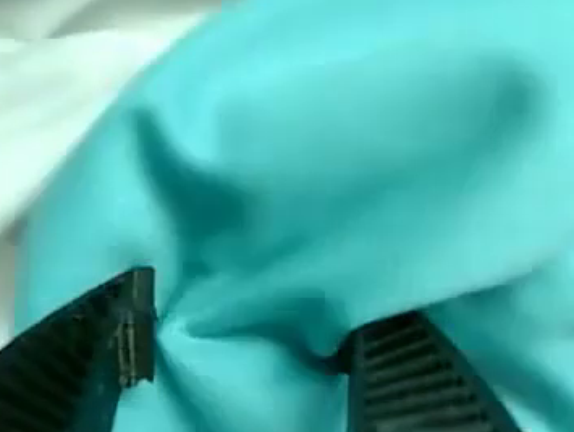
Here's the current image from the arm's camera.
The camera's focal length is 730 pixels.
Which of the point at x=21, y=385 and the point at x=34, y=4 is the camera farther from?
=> The point at x=34, y=4.
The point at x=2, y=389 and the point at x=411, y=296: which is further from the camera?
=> The point at x=411, y=296.
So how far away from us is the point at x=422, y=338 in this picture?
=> 4.5 inches.
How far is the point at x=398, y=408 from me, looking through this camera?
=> 3.8 inches.
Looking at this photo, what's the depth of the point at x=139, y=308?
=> 4.9 inches.
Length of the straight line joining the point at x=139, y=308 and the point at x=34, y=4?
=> 3.3 inches.
